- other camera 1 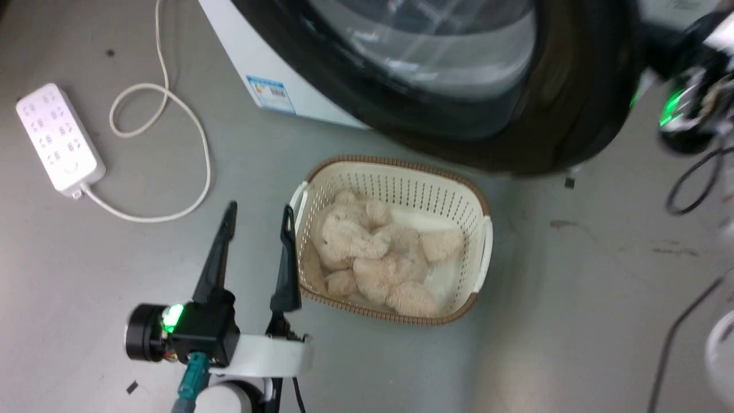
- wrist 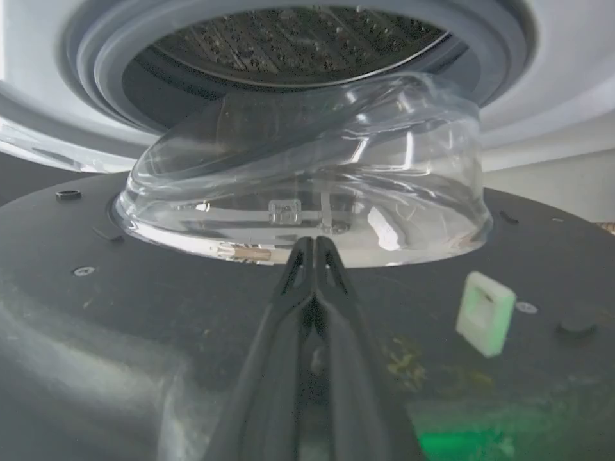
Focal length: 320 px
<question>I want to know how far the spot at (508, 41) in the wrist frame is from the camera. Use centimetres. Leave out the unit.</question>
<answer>18.1</answer>
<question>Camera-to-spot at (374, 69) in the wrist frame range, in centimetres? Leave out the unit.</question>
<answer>39.1</answer>
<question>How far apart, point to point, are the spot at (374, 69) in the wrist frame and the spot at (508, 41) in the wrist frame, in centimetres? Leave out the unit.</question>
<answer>23.1</answer>
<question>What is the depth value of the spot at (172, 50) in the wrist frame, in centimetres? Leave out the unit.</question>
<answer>33.0</answer>
